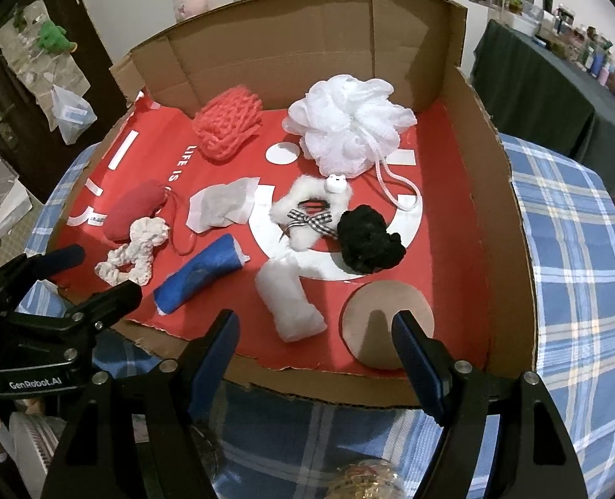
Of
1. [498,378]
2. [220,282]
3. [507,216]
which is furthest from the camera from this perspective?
[220,282]

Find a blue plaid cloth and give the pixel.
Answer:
(574, 248)

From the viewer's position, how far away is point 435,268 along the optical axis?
0.155m

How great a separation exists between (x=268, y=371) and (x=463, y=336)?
11.0cm

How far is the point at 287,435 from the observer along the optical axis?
124 millimetres

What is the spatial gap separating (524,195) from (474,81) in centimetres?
101.0

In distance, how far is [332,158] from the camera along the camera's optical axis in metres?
0.183

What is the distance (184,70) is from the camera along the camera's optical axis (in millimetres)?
219

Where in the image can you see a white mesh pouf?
[349,122]

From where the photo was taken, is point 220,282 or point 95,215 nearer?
point 220,282

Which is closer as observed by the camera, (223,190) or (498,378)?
(498,378)

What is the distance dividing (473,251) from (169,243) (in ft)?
0.748

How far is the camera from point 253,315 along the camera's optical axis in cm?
16.0

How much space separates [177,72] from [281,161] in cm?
18.4

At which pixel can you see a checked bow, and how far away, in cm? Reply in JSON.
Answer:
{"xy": [314, 219], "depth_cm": 17.0}

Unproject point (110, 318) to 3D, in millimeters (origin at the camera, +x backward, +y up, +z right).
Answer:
(-104, -37, -105)

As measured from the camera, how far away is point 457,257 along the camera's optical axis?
0.144 metres

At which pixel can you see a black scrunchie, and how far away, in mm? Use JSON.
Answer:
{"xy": [368, 239], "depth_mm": 142}

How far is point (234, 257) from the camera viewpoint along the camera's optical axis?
0.167 metres

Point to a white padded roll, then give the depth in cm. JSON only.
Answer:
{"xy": [291, 302], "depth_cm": 14.0}

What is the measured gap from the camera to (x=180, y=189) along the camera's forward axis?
0.751ft

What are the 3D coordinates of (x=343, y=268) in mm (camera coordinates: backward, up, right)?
(-167, -13, 23)

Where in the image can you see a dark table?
[557,93]
